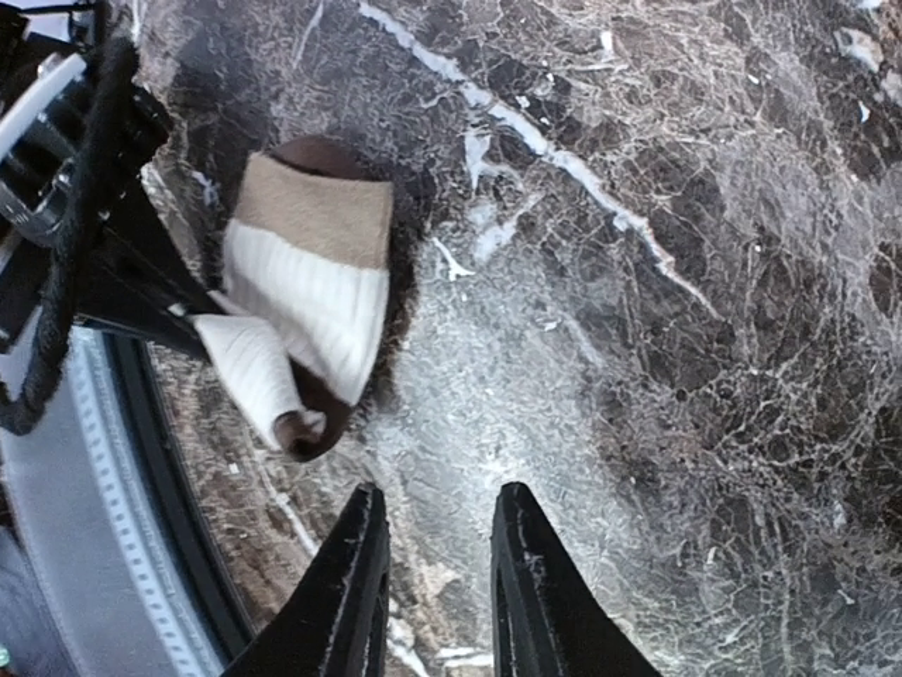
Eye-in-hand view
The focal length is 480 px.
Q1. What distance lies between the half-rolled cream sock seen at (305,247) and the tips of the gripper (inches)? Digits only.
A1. 4.3

